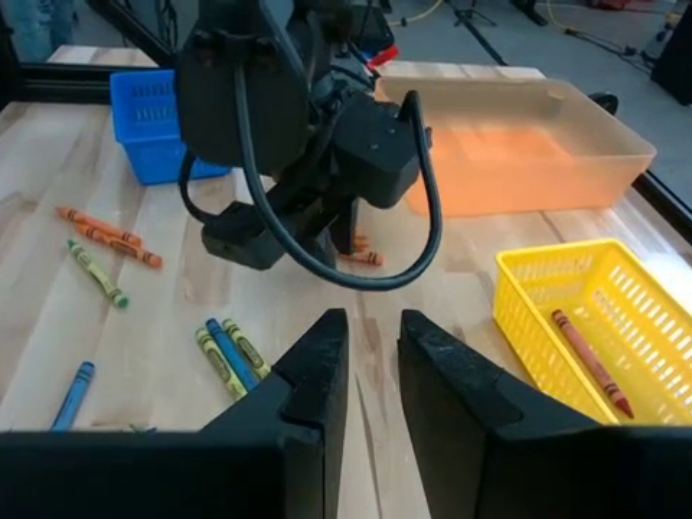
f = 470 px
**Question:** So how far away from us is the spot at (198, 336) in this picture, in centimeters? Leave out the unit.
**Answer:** 32.4

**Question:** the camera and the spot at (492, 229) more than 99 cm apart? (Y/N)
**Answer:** N

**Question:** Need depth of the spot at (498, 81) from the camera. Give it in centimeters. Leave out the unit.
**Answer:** 59.6

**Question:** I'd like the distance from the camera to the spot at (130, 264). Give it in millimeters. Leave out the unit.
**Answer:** 375

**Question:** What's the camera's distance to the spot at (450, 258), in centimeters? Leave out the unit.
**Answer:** 42.0

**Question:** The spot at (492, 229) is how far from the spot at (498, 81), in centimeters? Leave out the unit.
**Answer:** 24.7

